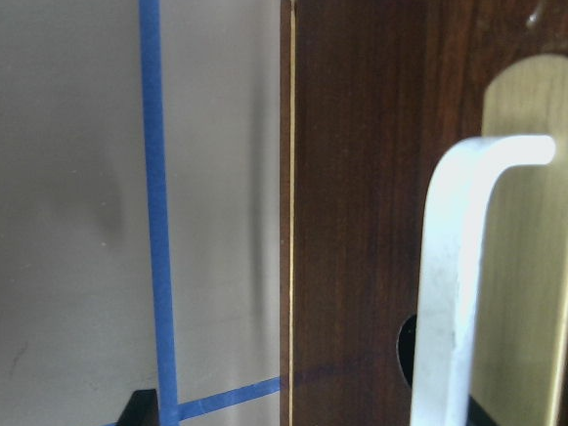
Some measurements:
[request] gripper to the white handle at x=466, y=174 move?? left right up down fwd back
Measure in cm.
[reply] Right: 4.0 cm, up: 7.7 cm, back: 3.8 cm.
